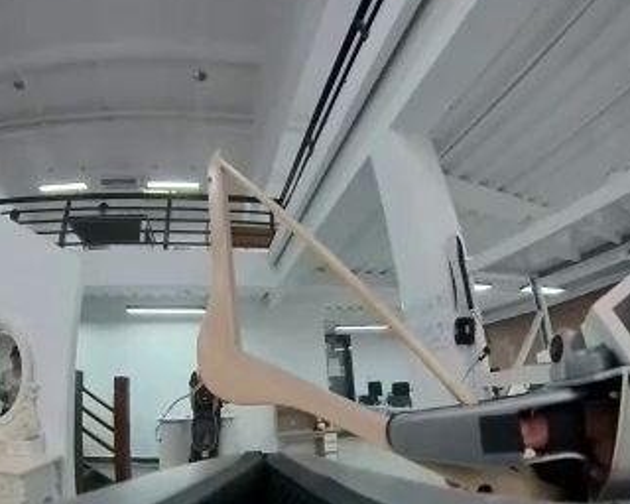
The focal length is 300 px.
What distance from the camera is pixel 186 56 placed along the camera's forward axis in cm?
420.2

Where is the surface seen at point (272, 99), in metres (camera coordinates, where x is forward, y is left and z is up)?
(4.651, 0.612, 2.473)

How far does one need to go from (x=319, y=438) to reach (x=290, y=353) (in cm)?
143.9

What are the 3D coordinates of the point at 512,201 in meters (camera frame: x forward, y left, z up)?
(2.648, -1.846, 0.519)

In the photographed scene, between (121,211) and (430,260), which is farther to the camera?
(121,211)

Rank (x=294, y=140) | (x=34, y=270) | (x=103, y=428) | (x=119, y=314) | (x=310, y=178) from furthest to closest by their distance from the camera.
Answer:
(x=294, y=140) → (x=119, y=314) → (x=103, y=428) → (x=310, y=178) → (x=34, y=270)

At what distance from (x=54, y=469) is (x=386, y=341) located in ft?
18.348

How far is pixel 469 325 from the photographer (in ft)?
3.451

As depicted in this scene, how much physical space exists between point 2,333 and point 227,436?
3.019 m

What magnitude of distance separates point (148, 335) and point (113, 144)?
4139mm

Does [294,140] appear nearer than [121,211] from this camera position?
No

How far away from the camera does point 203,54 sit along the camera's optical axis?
14.000 feet

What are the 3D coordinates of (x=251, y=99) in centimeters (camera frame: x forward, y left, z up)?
(526.5, 108.6, 284.2)

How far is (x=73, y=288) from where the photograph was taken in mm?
1540

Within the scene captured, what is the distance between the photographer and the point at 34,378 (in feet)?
3.942

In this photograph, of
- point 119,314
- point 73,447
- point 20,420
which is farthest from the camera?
point 119,314

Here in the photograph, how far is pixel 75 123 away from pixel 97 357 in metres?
4.435

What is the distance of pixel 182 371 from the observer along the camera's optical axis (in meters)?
3.891

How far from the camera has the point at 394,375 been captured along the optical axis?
548.3 centimetres

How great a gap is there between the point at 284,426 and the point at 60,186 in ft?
23.389

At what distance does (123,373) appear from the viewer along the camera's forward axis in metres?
3.535

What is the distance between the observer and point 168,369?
3.822 m

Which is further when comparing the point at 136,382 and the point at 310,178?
the point at 136,382
